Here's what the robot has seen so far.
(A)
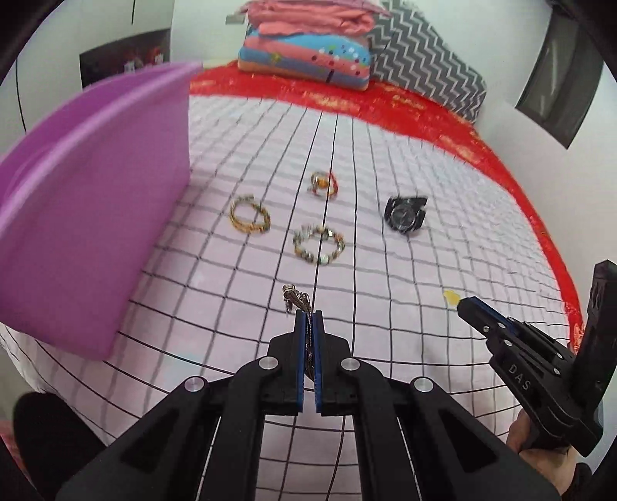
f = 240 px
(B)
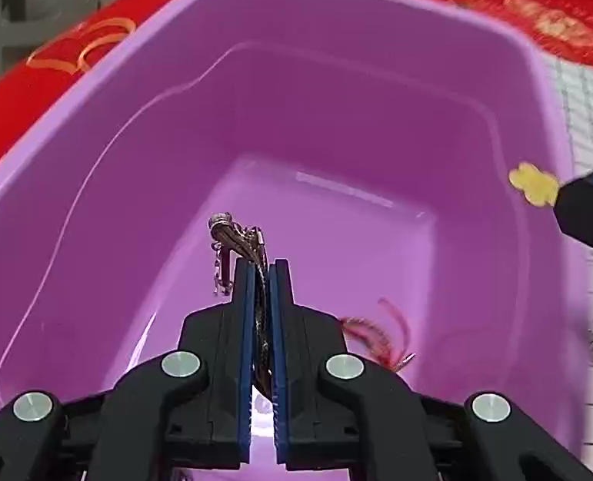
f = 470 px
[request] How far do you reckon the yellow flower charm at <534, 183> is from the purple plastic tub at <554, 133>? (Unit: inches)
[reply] I get 4.6 inches.
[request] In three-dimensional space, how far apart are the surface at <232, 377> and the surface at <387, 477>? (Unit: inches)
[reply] Looks like 1.4 inches.
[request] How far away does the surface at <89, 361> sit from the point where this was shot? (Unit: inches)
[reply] Maybe 10.8 inches.
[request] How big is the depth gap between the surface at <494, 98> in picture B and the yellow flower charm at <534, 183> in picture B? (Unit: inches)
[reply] Approximately 7.1 inches.
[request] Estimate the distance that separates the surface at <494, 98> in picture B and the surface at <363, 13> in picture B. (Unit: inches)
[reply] Around 4.6 inches, point to point.
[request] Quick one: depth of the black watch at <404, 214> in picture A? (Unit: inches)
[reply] The camera is 13.4 inches from the black watch at <404, 214> in picture A.
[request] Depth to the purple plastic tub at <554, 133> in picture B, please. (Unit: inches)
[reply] Roughly 8.9 inches.
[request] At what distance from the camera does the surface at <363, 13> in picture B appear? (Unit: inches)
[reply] The surface at <363, 13> in picture B sits about 12.4 inches away.
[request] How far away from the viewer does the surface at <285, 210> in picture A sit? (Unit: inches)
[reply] 13.0 inches.
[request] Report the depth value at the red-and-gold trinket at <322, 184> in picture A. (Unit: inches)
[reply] It's roughly 14.7 inches from the lens.
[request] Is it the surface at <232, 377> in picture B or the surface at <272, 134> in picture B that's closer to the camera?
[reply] The surface at <232, 377> in picture B is closer.
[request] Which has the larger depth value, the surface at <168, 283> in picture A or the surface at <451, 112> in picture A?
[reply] That's the surface at <451, 112> in picture A.
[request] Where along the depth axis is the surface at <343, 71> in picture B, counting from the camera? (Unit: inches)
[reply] About 13.9 inches from the camera.
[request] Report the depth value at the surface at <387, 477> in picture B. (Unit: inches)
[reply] Estimated at 2.4 inches.
